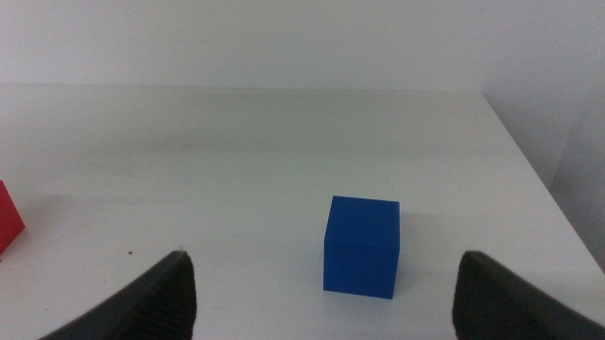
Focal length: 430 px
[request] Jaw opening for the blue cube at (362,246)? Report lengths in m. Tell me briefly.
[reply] Looks like 0.048 m.
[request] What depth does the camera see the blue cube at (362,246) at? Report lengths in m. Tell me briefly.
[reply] Around 0.279 m.
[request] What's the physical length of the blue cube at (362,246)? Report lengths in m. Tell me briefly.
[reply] Looks like 0.068 m.
